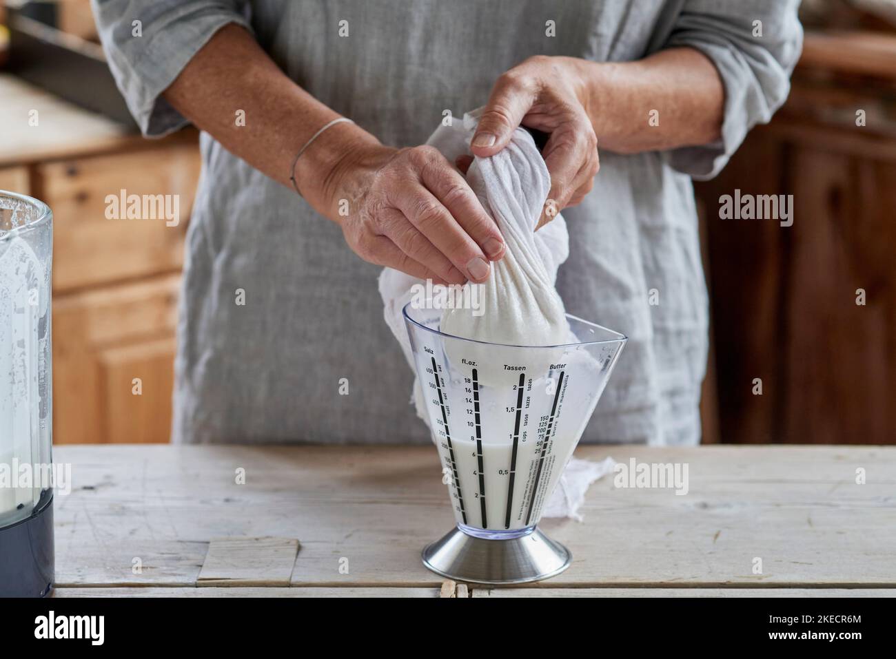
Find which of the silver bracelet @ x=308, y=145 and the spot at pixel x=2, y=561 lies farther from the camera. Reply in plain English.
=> Of the two, the silver bracelet @ x=308, y=145 and the spot at pixel x=2, y=561, the farther is the silver bracelet @ x=308, y=145.
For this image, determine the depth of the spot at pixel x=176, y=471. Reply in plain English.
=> Along the camera's viewing axis, the spot at pixel x=176, y=471 is 119.7 centimetres out.
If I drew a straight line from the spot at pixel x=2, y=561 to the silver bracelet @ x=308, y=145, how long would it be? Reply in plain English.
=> The distance from the spot at pixel x=2, y=561 to the silver bracelet @ x=308, y=145 is 37.7 centimetres.
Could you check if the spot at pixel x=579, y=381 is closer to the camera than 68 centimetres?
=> no
